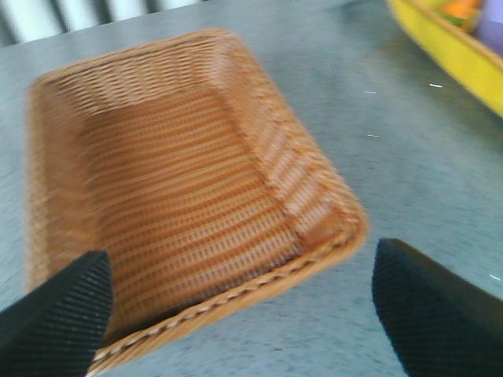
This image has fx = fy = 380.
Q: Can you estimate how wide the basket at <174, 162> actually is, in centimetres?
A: 24.4cm
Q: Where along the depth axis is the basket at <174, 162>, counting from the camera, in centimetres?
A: 40.9cm
